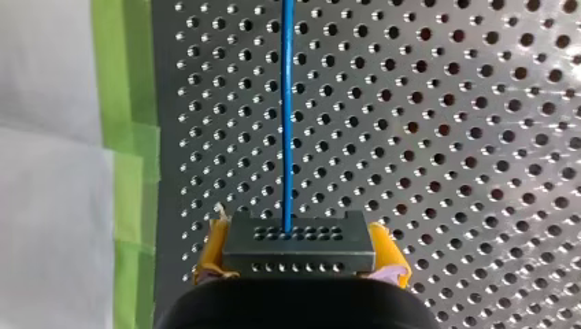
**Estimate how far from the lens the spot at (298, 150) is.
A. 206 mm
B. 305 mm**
B

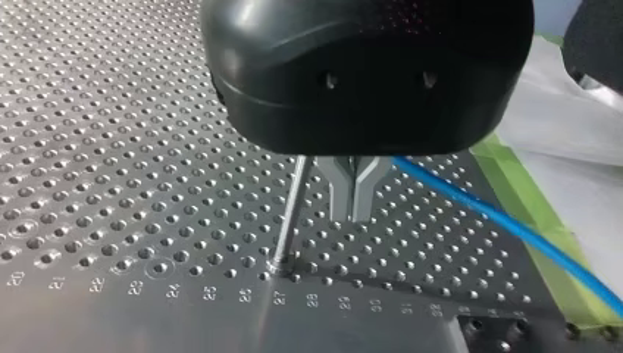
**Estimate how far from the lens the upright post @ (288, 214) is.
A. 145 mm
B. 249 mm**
B

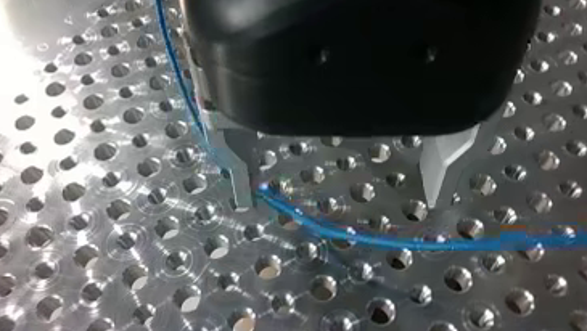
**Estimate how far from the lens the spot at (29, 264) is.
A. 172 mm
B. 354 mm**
A

